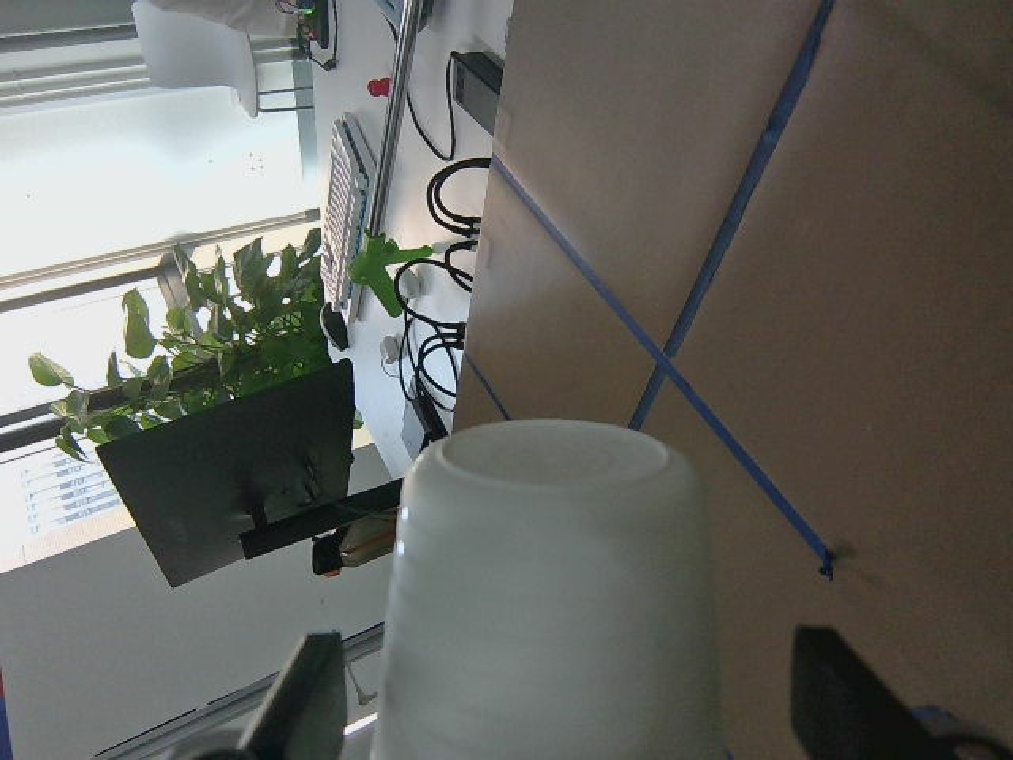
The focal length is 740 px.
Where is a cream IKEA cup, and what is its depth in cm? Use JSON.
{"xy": [550, 634], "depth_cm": 14.4}
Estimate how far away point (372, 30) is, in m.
0.927
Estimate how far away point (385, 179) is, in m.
0.830
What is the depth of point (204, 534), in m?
1.103
